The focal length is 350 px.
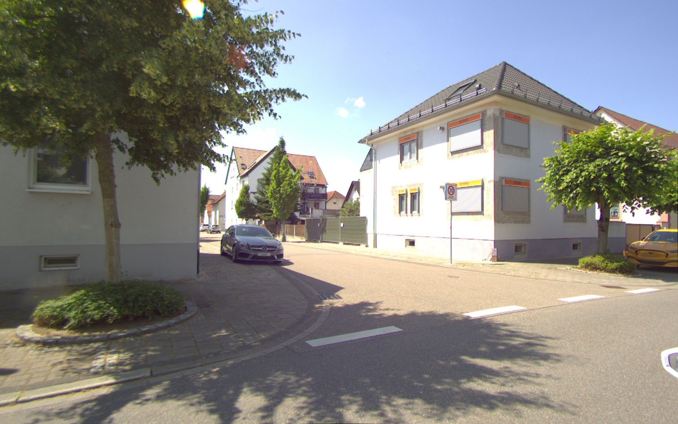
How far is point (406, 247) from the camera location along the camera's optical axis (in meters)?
19.5

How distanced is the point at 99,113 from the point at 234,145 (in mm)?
57798

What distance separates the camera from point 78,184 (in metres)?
7.74

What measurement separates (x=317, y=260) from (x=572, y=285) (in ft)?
27.2

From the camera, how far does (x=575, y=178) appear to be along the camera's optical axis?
38.9ft

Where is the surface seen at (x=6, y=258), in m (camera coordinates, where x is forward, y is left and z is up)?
(7.05, 6.79, -0.86)

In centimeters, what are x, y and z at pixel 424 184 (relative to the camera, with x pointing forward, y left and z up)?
(1845, -442, 150)

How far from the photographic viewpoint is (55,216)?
7427 mm

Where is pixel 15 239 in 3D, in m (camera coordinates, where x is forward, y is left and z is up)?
(7.11, 6.66, -0.50)

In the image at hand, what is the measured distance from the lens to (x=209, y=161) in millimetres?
6260

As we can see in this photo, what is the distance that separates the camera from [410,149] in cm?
1968

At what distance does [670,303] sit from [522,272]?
4.65 metres

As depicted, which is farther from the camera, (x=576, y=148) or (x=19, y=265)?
(x=576, y=148)

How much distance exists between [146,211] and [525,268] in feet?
39.7

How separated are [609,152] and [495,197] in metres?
4.34

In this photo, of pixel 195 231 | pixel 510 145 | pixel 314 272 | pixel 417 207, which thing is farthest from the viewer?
pixel 417 207

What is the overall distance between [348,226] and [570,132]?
15132 millimetres

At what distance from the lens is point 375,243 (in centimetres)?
2216

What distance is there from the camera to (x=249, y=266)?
444 inches

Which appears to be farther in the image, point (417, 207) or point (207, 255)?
point (417, 207)

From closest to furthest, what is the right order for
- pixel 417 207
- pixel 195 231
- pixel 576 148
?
pixel 195 231, pixel 576 148, pixel 417 207

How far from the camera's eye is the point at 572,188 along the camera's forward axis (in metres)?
12.3

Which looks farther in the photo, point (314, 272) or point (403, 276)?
point (314, 272)
